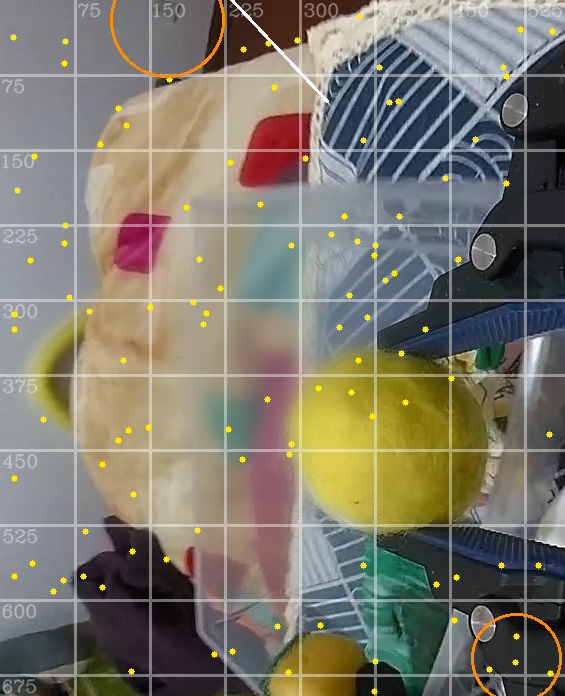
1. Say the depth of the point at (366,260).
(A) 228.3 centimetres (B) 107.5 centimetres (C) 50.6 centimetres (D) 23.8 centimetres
(D)
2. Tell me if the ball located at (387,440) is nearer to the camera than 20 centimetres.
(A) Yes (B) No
(A)
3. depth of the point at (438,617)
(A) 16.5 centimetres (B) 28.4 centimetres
(A)
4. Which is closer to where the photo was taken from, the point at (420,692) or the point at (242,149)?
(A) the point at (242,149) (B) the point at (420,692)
(B)
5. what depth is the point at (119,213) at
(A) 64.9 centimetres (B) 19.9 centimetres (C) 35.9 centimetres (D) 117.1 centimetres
(A)
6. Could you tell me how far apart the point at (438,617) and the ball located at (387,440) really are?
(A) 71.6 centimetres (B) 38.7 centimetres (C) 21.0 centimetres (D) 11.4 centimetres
(D)
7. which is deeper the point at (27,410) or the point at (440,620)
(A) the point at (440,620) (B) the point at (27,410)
(B)
